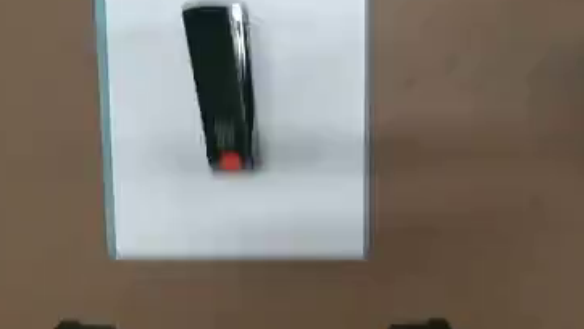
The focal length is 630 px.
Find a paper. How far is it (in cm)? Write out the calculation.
Position in the image: (307, 66)
Edges: (98, 66), (367, 64)
Apparent size = √((367 − 98)² + (66 − 64)²) = 269 px
Real size ≈ 22.0 cm
Distance from the camera = focal length × real size / apparent size = 630 × 22.0 / 269 = 51.5 cm
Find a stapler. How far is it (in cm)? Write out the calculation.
Position in the image: (218, 86)
Edges: (214, 1), (227, 171)
Apparent size = √((227 − 214)² + (171 − 1)²) = 170 px
Real size ≈ 12.3 cm
Distance from the camera = focal length × real size / apparent size = 630 × 12.3 / 170 = 45.6 cm
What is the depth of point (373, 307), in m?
0.531
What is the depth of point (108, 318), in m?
0.539
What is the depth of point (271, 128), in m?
0.512
